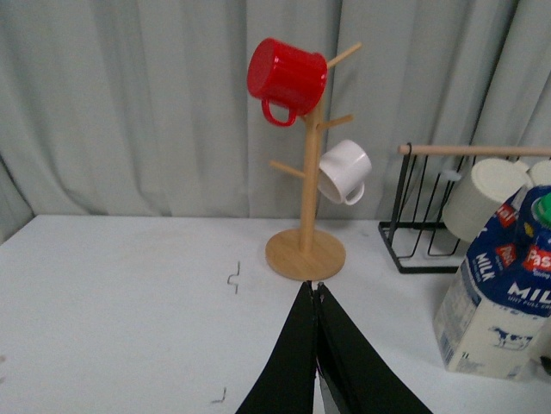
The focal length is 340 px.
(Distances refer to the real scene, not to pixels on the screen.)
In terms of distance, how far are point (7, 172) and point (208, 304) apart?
1.438 ft

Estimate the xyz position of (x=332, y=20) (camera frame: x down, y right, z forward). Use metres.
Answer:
(-0.255, 0.076, 0.454)

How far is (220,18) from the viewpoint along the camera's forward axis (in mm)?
453

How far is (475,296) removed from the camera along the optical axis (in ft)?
1.074

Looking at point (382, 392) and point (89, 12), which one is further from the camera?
point (89, 12)

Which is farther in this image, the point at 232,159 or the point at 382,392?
the point at 232,159

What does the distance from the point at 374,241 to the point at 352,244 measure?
40 mm

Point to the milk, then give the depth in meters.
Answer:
[494,298], 0.304 meters

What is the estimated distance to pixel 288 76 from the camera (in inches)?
14.54

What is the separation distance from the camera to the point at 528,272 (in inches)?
10.91

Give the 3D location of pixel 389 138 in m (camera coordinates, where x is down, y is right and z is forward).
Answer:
(-0.116, 0.180, 0.542)

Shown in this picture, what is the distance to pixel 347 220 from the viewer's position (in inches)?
25.64

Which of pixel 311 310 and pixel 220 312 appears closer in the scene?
pixel 311 310

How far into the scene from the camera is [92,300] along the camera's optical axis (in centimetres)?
46.4

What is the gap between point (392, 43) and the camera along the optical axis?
1.508 ft

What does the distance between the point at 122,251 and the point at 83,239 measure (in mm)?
88

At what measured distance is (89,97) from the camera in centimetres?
49.9

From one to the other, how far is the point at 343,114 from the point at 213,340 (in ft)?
1.186
